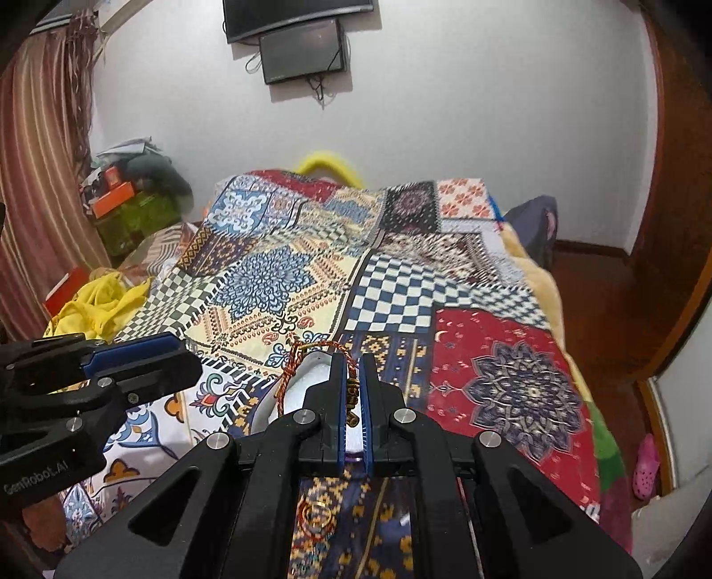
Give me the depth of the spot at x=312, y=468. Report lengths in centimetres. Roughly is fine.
6
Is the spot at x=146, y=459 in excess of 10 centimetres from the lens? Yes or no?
Yes.
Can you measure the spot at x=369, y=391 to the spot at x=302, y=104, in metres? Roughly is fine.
1.42
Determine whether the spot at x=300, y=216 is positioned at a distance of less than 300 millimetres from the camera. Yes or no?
No.
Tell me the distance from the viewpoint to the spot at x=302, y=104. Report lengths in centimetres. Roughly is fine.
110
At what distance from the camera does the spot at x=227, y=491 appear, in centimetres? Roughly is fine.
5
